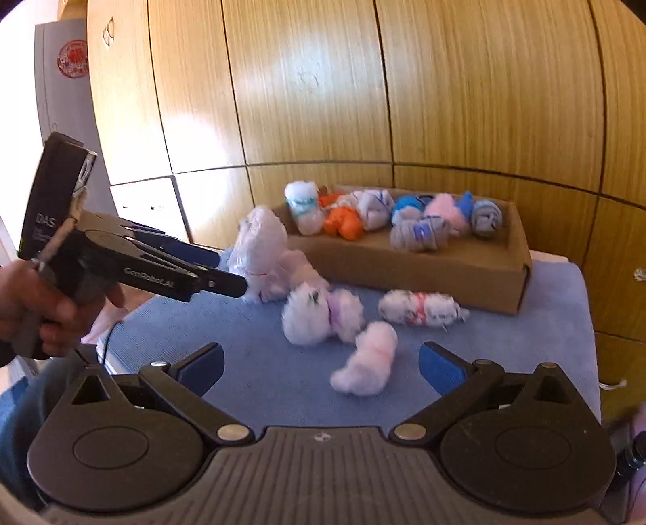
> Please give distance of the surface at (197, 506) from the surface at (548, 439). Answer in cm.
7.0
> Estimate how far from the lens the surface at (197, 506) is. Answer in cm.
3.5
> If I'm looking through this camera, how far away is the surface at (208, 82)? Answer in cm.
50.2
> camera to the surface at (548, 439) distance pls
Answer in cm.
4.4
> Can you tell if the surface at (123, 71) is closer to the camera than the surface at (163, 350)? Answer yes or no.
no
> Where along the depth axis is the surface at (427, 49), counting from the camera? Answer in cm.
29.4
